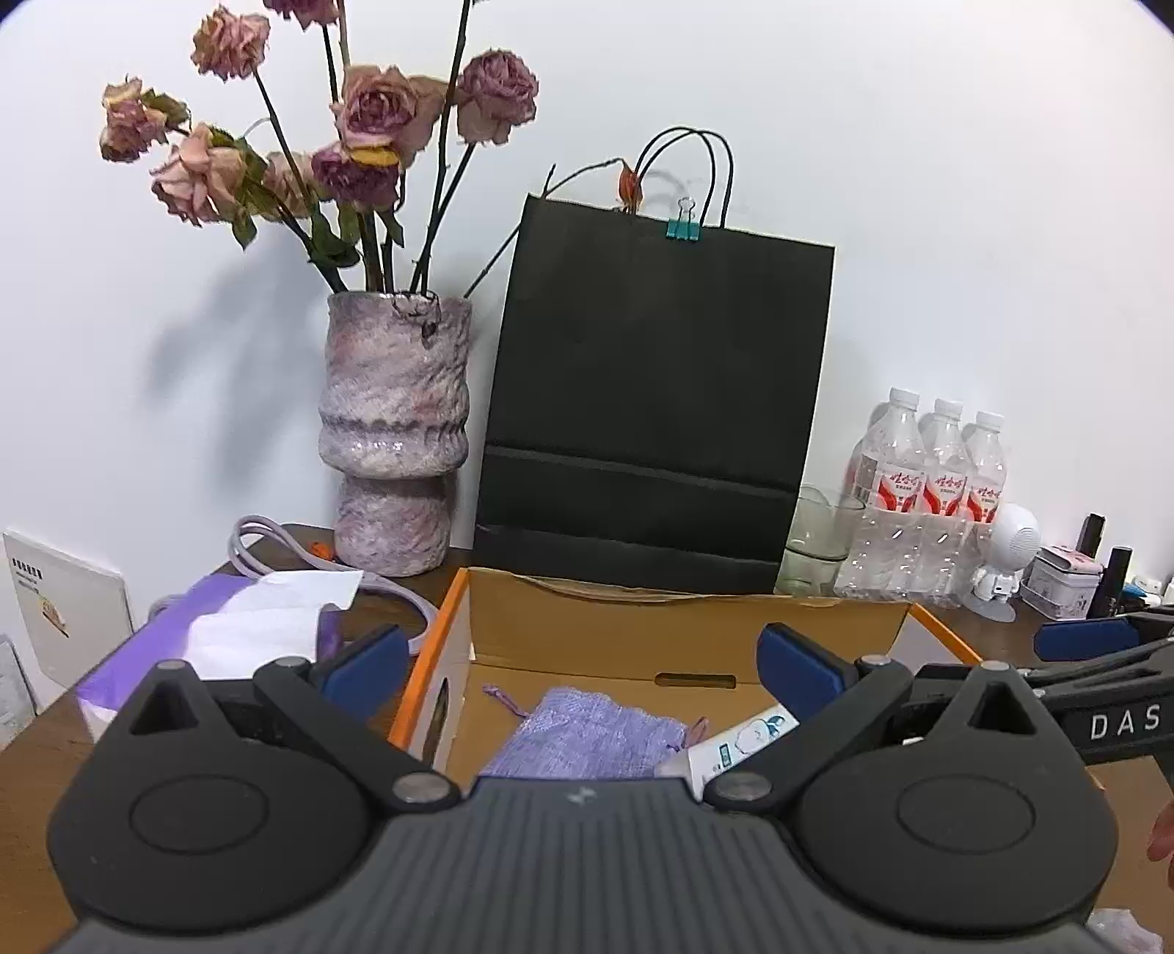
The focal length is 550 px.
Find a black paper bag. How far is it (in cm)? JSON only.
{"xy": [654, 412], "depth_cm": 42.0}
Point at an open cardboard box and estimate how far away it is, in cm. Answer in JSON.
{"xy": [661, 624], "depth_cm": 35.1}
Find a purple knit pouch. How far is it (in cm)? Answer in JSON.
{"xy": [588, 742], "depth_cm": 27.8}
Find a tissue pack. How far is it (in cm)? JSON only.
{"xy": [243, 639], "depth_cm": 21.1}
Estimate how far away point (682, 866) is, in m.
0.046
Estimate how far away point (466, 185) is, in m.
0.468
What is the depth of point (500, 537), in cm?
43.9
